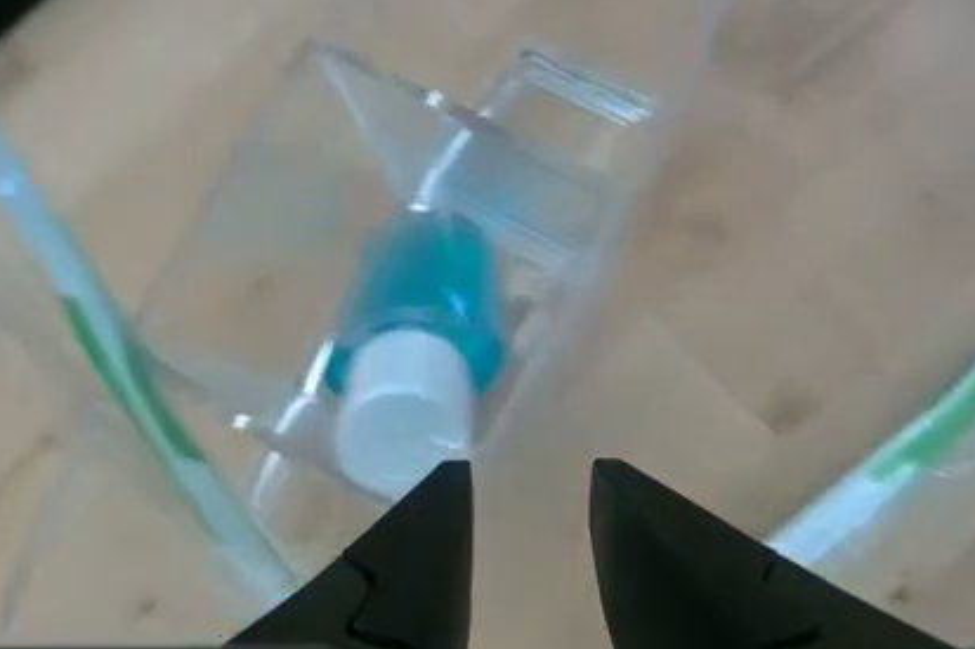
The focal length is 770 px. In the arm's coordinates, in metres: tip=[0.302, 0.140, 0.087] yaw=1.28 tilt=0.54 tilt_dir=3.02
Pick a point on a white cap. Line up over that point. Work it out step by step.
White cap: at (430, 437)
Spot straight below the gripper: (531, 489)
Error right in the picture ~ -0.015 m
Error up in the picture ~ 0.008 m
Picture right, in the arm's axes = (cos(yaw), sin(yaw)) = (cos(1.28), sin(1.28)) = (0.287, 0.958)
Picture up, in the arm's axes = (-sin(yaw), cos(yaw)) = (-0.958, 0.287)
Move = error right * picture right + error up * picture up = -0.015 * (0.287, 0.958) + 0.008 * (-0.958, 0.287) = (-0.012, -0.012) m
New position = tip + move = (0.302, 0.140) + (-0.012, -0.012) = (0.290, 0.128) m
Length of the move = sqrt((-0.012)**2 + (-0.012)**2) = 0.017 m
Lined up already (within 0.02 m)? 0.017 < 0.02, so yes
